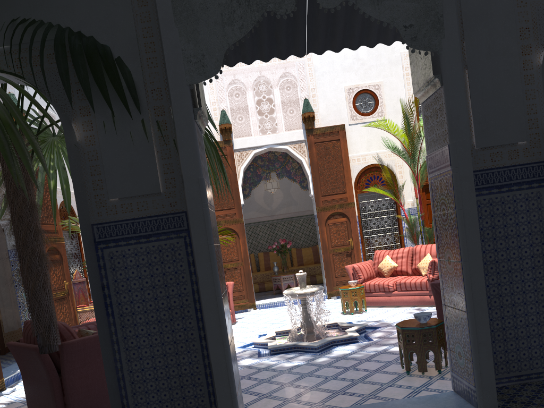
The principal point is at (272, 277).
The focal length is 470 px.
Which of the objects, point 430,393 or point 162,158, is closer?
point 162,158

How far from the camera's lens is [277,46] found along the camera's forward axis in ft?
9.46

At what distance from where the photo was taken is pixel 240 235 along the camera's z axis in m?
6.84

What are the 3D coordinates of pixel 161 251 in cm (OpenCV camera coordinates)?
(-55, -13, 230)

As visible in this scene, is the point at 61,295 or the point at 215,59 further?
the point at 61,295

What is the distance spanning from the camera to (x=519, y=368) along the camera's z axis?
7.84ft

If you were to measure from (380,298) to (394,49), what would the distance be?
12.3ft

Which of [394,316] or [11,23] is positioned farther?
[394,316]

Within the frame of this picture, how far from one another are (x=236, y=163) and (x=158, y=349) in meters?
4.93

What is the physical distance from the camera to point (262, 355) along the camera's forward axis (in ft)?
13.8

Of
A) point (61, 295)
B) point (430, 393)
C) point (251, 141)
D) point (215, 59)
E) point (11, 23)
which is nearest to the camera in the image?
point (215, 59)

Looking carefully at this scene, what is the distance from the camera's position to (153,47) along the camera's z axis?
2.23 m

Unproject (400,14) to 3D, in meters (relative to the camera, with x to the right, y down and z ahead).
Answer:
(0.55, -1.11, 1.97)

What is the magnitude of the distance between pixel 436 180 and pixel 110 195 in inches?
62.0

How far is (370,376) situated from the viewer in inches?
123

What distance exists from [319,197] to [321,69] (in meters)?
1.85

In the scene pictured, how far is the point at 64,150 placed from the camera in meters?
3.43

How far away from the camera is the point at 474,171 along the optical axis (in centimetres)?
231

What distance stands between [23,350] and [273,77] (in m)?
5.27

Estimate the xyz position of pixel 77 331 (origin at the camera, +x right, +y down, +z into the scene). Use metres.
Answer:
(-1.47, 0.41, 3.53)

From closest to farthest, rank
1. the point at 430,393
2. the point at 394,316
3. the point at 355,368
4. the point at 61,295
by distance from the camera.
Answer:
the point at 430,393, the point at 355,368, the point at 394,316, the point at 61,295

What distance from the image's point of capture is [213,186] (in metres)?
6.76

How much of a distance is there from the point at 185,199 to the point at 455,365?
1.57 meters
